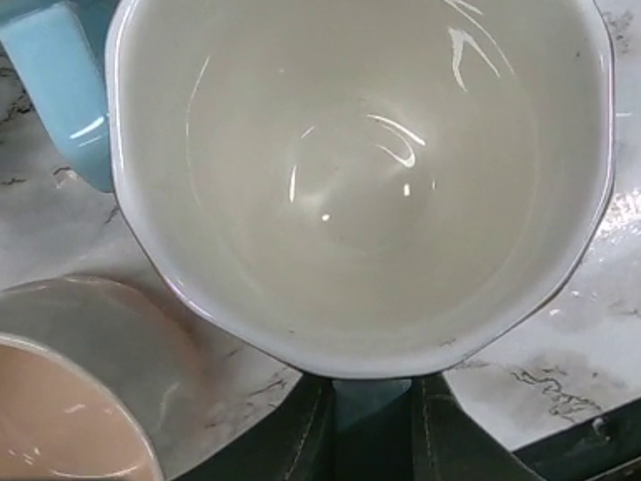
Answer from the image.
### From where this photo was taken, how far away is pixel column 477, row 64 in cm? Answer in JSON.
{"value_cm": 12.4}

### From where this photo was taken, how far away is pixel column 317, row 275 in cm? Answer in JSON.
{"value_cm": 13.0}

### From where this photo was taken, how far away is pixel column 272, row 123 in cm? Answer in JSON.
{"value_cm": 13.3}

